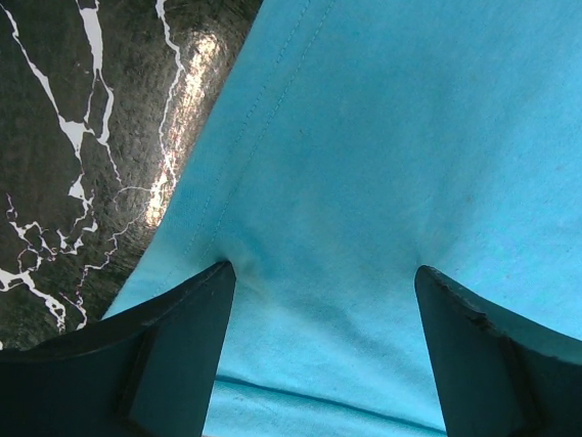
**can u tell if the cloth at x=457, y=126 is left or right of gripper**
right

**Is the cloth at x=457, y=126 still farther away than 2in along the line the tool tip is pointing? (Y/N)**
N.

